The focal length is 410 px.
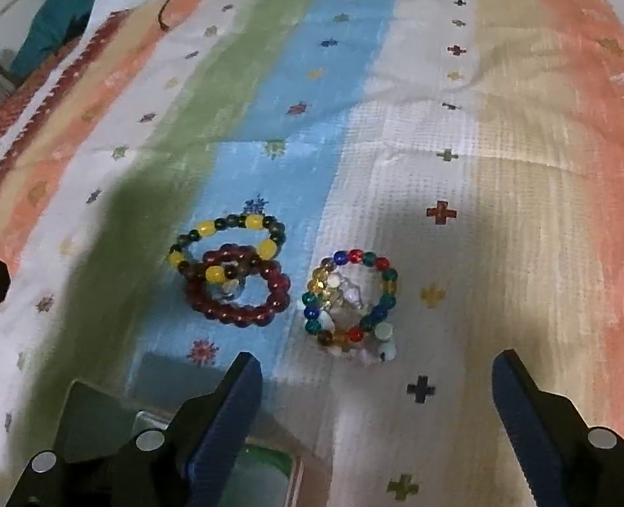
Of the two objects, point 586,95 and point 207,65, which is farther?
point 207,65

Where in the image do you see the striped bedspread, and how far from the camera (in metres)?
(582,128), 0.272 metres

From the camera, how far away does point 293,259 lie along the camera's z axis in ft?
0.904

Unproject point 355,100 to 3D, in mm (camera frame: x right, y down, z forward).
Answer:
(36, -138, 345)

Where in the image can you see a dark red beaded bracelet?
(247,315)

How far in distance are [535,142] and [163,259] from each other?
1.005ft

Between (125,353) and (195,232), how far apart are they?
0.107 metres

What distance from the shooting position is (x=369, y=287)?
25.0cm

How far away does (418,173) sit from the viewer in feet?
0.929

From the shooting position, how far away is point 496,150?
27.8cm

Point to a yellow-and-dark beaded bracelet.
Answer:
[201,233]

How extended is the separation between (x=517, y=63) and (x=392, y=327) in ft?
0.970

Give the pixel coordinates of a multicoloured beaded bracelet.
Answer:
[378, 269]

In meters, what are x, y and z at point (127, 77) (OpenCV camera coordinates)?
(-0.273, -0.246, 0.495)

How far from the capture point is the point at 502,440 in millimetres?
181

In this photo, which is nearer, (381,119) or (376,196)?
(376,196)

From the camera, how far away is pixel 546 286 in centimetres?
21.9

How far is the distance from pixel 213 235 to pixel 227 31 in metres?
0.338

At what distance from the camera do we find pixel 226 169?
339 millimetres

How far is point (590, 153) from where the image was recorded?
25.8 cm
